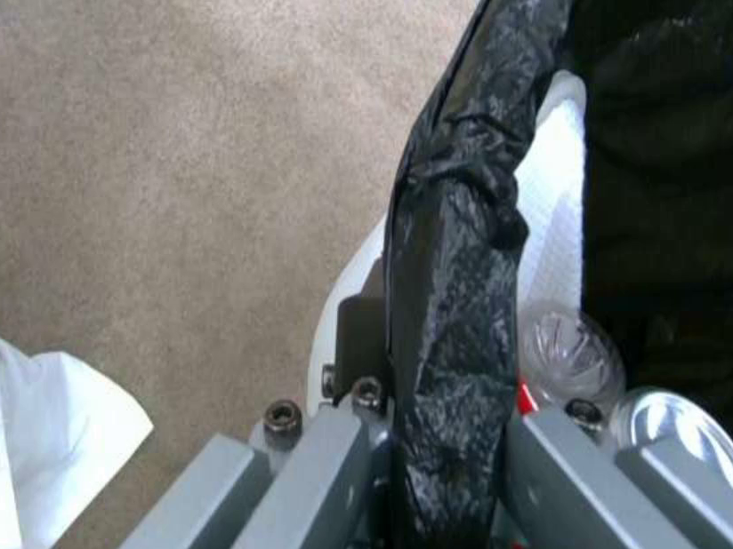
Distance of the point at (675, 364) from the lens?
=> around 218 mm
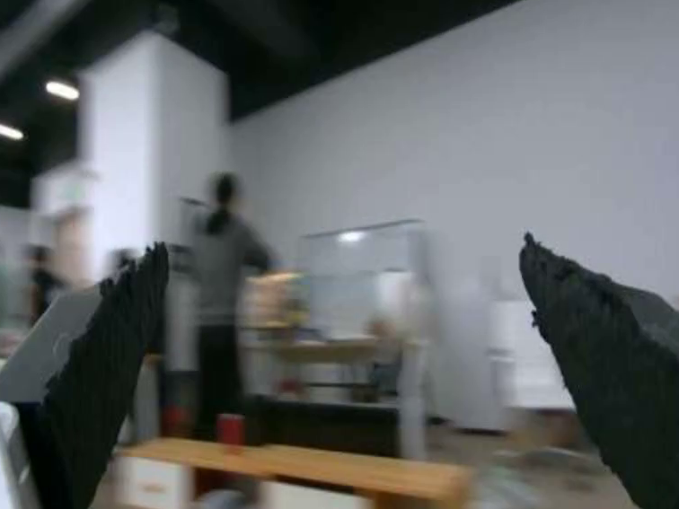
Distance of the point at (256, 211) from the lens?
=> around 5952 mm
